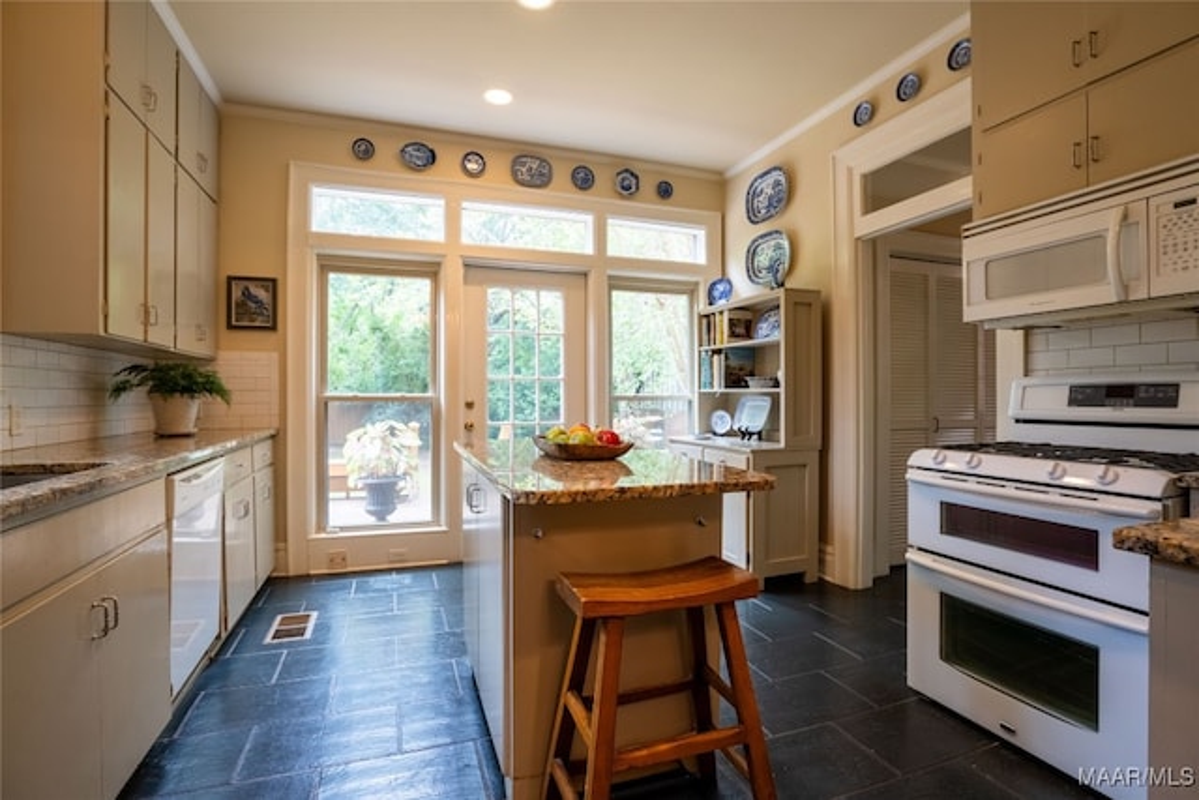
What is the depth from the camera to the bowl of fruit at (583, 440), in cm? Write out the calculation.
Edges: (533, 441), (632, 442)
Actual span across the line of sight: about 32.5 cm
Span in the image = sqrt((632 - 533)^2 + (442 - 441)^2) = 99 px
Focal length: about 570 px
Distance = focal length * actual span / span in the image = 570 * 32.5 / 99 = 187.1 cm
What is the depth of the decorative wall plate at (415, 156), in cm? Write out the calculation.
Edges: (399, 156), (436, 156)
Actual span across the line of sight: about 24.2 cm
Span in the image = 436 - 399 = 37 px
Distance = focal length * actual span / span in the image = 570 * 24.2 / 37 = 372.8 cm
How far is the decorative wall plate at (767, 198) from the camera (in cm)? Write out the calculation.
Edges: (768, 168), (767, 221)
Actual span across the line of sight: about 36.5 cm
Span in the image = sqrt((768 - 767)^2 + (221 - 168)^2) = 53 px
Distance = focal length * actual span / span in the image = 570 * 36.5 / 53 = 392.5 cm
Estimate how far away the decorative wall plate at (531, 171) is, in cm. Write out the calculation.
Edges: (510, 170), (553, 170)
Actual span across the line of sight: about 29.4 cm
Span in the image = 553 - 510 = 43 px
Distance = focal length * actual span / span in the image = 570 * 29.4 / 43 = 389.7 cm
